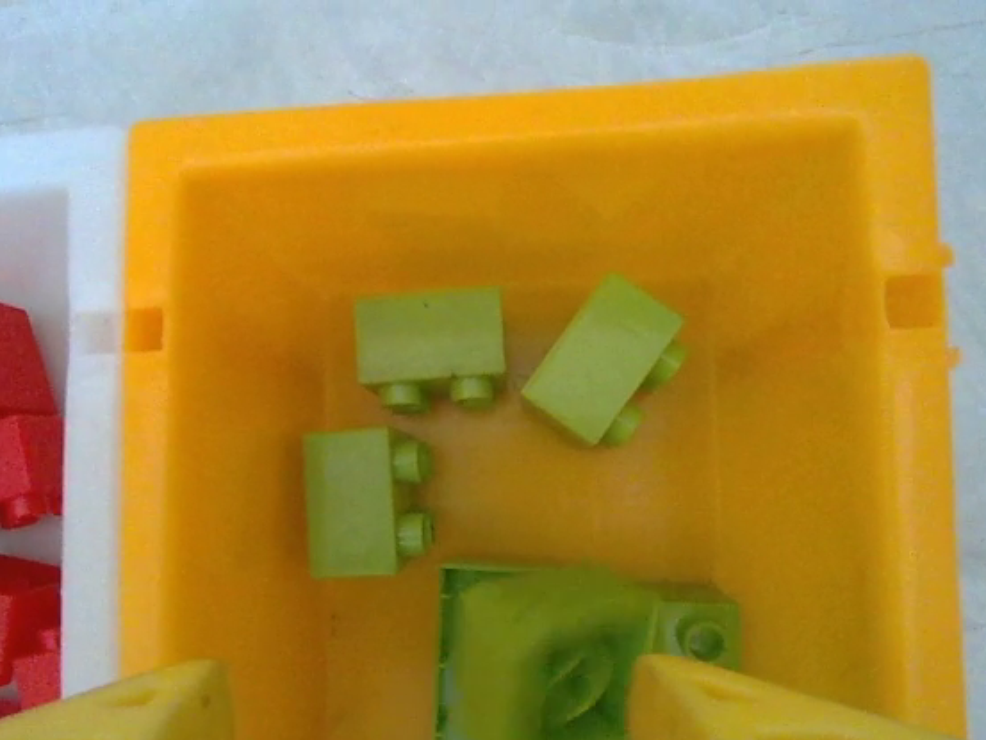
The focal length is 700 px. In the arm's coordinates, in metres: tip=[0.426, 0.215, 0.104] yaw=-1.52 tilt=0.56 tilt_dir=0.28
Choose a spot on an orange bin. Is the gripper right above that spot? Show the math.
Orange bin: at (906, 357)
Where the gripper would land: (464, 618)
Gap right in the image ≈ 0.065 m
Gap up in the image ≈ 0.045 m
Image right, in the arm's axes = (cos(yaw), sin(yaw)) = (cos(-1.52), sin(-1.52)) = (0.051, -0.999)
Image up, in the arm's axes = (-sin(yaw), cos(yaw)) = (0.999, 0.051)
Move = gap right × image right + gap up × image up = 0.065 × (0.051, -0.999) + 0.045 × (0.999, 0.051) = (0.048, -0.063) m
Goal = tip + move = (0.426, 0.215) + (0.048, -0.063) = (0.474, 0.152) m
Length of the move = √(0.048² + (-0.063)²) = 0.079 m
Lined up (within 0.02 m)? 0.079 ≥ 0.02, so no
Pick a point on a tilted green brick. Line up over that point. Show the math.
Tilted green brick: at (558, 669)
Where the gripper would land: (464, 618)
Gap right in the image ≈ 0.020 m
Gap up in the image ≈ -0.009 m
Image right, in the arm's axes = (cos(yaw), sin(yaw)) = (cos(-1.52), sin(-1.52)) = (0.051, -0.999)
Image up, in the arm's axes = (-sin(yaw), cos(yaw)) = (0.999, 0.051)
Move = gap right × image right + gap up × image up = 0.020 × (0.051, -0.999) + (-0.009) × (0.999, 0.051) = (-0.008, -0.020) m
Goal = tip + move = (0.426, 0.215) + (-0.008, -0.020) = (0.418, 0.195) m
Length of the move = √((-0.008)² + (-0.020)²) = 0.022 m
Lined up already (within 0.02 m)? 0.022 ≥ 0.02, so no
